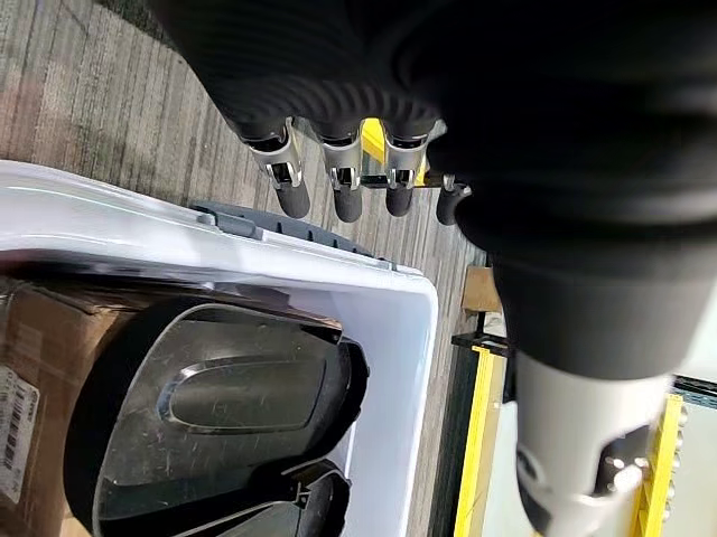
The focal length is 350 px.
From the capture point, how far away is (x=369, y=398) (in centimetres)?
40.5

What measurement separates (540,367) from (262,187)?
26.96 inches

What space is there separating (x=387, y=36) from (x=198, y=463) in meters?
0.244

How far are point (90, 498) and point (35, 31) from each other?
1.718ft

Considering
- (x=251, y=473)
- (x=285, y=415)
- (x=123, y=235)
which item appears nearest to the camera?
(x=123, y=235)

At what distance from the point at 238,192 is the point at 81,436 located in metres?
0.556

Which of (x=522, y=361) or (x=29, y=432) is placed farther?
(x=29, y=432)

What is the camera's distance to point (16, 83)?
0.385 m

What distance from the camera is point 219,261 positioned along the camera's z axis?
0.159 metres

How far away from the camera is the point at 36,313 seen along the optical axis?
0.587 ft

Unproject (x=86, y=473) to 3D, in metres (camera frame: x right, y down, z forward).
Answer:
(-0.109, 0.073, 0.138)

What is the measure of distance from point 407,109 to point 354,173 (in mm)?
78

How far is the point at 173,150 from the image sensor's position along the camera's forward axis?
533mm

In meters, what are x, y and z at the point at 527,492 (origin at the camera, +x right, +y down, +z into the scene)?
(0.034, 0.044, 0.075)

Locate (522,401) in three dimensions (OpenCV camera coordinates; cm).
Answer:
(3.1, 2.2, 6.9)

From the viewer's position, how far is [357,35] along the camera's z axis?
6.0 centimetres

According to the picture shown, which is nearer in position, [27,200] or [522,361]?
[522,361]

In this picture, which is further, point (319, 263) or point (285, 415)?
point (285, 415)

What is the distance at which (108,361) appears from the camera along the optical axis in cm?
15.2

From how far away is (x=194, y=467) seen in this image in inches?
8.48

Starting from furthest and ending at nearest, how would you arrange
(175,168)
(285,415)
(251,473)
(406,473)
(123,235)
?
1. (175,168)
2. (406,473)
3. (285,415)
4. (251,473)
5. (123,235)

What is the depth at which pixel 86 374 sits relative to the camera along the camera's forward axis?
16.3 centimetres

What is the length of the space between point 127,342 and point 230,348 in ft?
0.254
